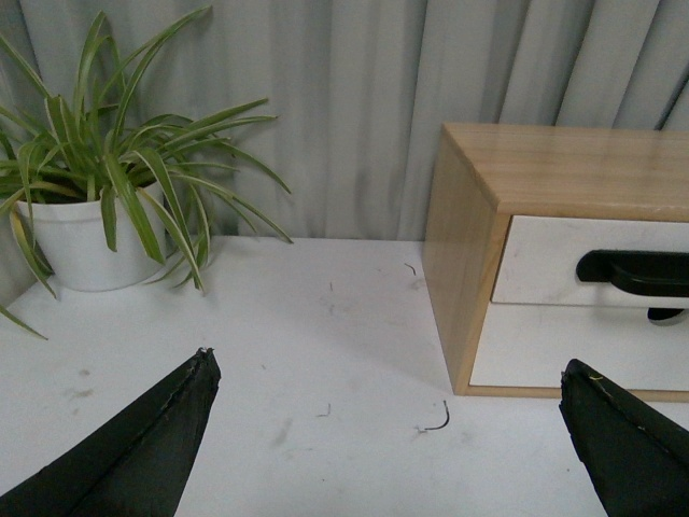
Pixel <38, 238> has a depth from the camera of 51 cm.
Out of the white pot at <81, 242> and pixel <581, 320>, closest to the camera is pixel <581, 320>.
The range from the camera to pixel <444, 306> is 49 cm.
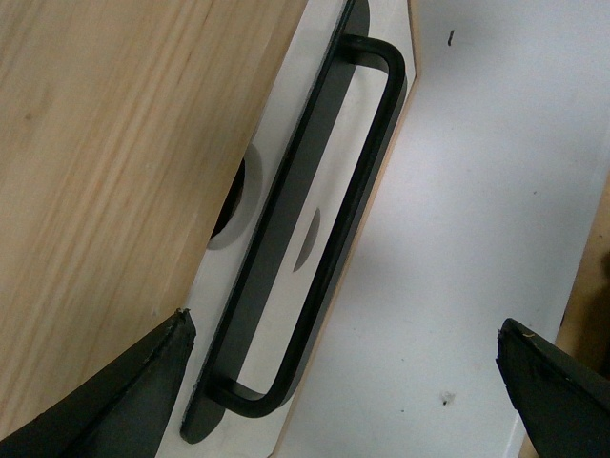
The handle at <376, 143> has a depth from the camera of 16 cm.
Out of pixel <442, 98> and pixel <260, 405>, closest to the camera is pixel <260, 405>.
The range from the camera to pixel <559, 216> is 27 cm.
